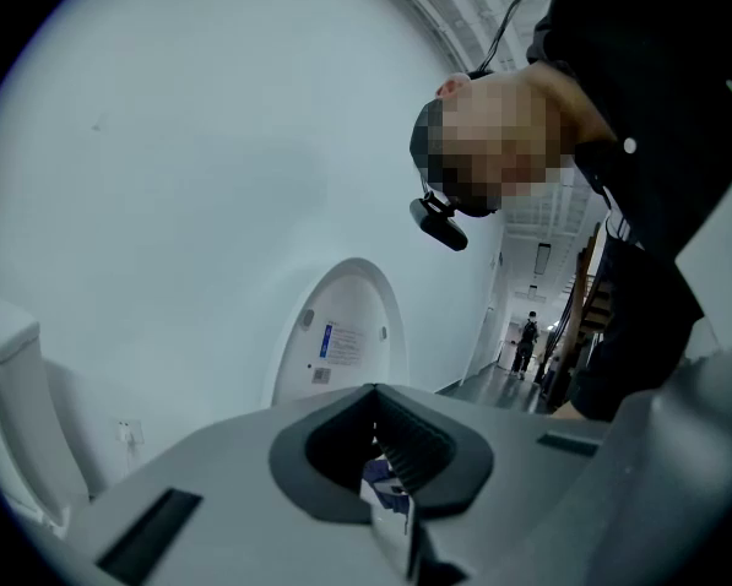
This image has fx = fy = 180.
How far off is the spot at x=476, y=248 from whoever took this picture? [meters]
Answer:
1.32
How far off is the spot at x=397, y=294 from whoever took this picture? [meters]
Answer:
0.70
How far off is the spot at x=513, y=363 from whoever took this picture? [meters]
Answer:
3.91
How far off is the spot at x=522, y=232 from whoever took this picture? [meters]
Answer:
2.17
How far off is the spot at x=483, y=370 from whoever took this picture? [meters]
Answer:
3.04
How far off is the spot at x=480, y=350 from whoever took this picture? [meters]
Answer:
2.32
What's the distance to the spot at x=493, y=325 from the camera position? [meters]
Answer:
2.78
